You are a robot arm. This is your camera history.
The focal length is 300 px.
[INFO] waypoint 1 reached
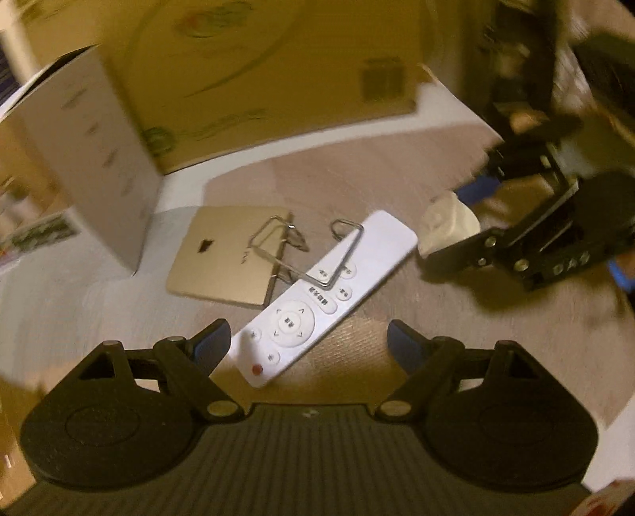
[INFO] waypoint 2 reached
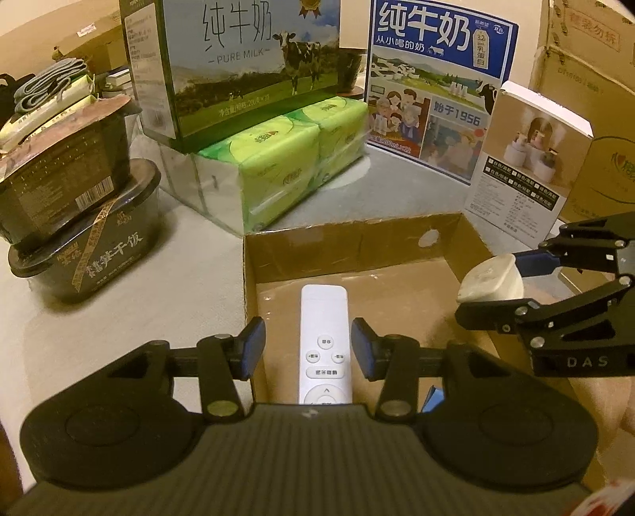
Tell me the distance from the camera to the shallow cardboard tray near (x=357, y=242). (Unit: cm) 26.5 cm
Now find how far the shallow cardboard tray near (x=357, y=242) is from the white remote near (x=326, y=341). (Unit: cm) 9.5 cm
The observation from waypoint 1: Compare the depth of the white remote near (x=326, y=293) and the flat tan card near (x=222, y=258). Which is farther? The flat tan card
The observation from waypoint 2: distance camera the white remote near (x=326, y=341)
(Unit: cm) 21.8 cm
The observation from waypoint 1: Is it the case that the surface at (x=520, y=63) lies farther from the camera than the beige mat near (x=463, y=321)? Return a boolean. True
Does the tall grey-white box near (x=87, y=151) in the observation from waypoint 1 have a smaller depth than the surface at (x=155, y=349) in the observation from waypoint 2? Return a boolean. False
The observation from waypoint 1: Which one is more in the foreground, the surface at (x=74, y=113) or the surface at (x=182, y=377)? The surface at (x=182, y=377)
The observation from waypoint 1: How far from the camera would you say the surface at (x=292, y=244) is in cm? 22.9 cm
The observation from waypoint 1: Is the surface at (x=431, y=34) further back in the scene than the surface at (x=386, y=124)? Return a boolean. True
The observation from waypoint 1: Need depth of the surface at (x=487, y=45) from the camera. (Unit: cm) 60.1 cm
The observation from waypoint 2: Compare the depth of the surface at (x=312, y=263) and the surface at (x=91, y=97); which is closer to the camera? The surface at (x=312, y=263)
